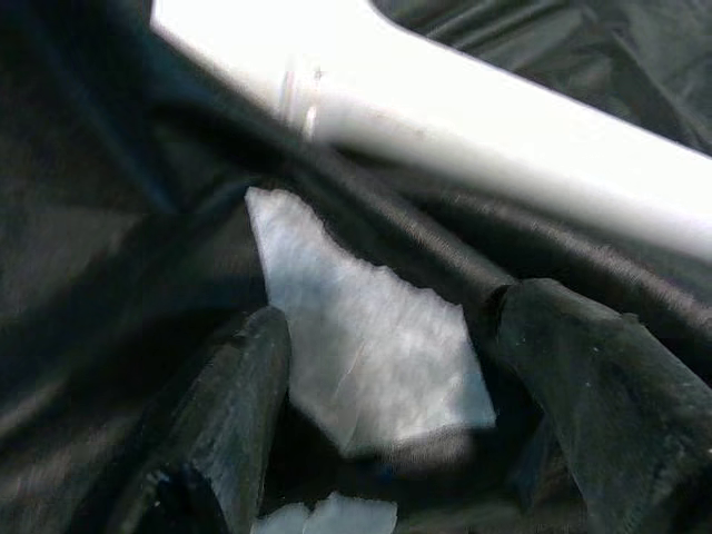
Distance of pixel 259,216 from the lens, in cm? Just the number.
11.2
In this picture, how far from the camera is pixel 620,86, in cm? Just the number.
24.9
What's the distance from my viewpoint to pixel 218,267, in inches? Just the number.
4.2
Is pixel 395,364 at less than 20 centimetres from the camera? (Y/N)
Y
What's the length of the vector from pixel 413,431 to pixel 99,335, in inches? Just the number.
2.9
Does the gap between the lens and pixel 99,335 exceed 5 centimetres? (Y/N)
Y
